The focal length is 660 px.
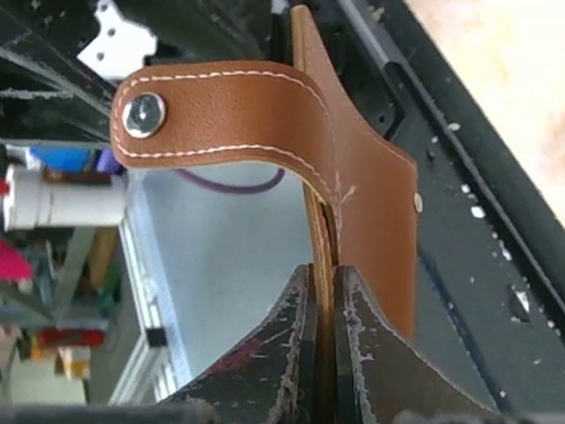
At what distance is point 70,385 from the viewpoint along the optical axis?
4.26m

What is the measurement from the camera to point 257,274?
65.1 centimetres

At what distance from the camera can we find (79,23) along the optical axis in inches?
9.70

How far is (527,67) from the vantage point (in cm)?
37.2

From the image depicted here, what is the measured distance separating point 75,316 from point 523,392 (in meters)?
3.72

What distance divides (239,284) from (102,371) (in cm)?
352.1

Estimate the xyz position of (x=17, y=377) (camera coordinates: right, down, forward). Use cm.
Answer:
(-181.9, 114.1, 477.6)

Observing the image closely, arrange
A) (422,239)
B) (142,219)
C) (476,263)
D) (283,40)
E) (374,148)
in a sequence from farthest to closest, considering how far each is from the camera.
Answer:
(142,219)
(283,40)
(422,239)
(476,263)
(374,148)

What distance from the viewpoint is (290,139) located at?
125 mm

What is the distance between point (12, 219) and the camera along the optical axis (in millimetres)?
962

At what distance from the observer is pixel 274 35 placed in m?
0.49

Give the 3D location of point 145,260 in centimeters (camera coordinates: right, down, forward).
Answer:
(-19.0, 6.7, 94.9)

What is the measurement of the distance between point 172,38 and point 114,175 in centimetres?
84.3

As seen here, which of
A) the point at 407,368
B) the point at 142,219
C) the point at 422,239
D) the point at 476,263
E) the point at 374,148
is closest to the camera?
the point at 407,368

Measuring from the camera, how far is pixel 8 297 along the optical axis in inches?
142.41

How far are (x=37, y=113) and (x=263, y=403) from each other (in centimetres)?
18.4

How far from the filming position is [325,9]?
548 millimetres

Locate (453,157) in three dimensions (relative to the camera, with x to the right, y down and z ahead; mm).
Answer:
(114, -36, 429)

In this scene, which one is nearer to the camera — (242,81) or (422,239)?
(242,81)

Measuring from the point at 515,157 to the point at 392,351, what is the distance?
319mm

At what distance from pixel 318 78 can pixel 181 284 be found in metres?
0.70

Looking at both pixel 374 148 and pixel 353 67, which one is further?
pixel 353 67
